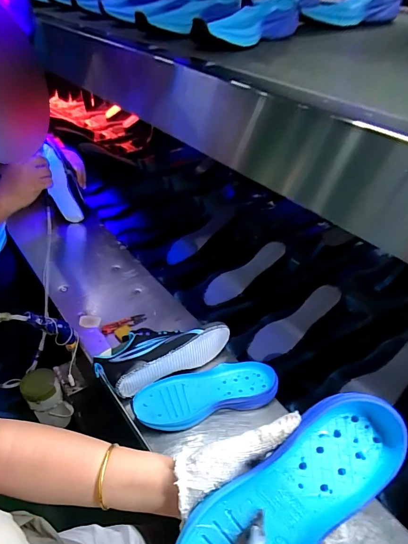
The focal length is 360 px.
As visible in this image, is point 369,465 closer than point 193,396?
Yes

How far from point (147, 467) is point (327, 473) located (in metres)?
0.158

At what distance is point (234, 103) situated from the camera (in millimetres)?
536

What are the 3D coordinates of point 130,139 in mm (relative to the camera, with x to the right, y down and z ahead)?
(-355, -544, 1789)

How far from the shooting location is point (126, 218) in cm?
116.2

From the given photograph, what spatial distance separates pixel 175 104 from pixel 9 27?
40.9 cm

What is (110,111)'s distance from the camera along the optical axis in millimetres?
1920

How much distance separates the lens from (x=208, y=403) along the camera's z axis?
0.587m

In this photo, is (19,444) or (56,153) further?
(56,153)

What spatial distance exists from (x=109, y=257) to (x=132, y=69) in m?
0.409

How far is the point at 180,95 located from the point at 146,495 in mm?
550

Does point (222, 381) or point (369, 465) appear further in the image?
point (222, 381)

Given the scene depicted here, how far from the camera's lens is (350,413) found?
312 millimetres

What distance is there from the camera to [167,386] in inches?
23.83

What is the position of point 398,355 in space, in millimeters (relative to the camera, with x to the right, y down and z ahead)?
(367, 180, 724)

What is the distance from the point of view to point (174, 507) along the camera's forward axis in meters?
0.288

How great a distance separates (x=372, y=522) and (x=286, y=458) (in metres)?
0.304

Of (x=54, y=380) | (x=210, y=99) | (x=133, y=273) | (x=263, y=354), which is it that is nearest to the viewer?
(x=210, y=99)

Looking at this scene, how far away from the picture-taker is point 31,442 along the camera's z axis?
0.980 feet

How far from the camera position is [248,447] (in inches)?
11.59

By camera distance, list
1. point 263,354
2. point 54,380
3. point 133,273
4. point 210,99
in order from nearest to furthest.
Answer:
point 210,99 → point 54,380 → point 263,354 → point 133,273

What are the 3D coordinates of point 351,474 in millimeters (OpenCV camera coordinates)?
(123, 175, 288)

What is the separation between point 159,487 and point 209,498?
0.153 feet
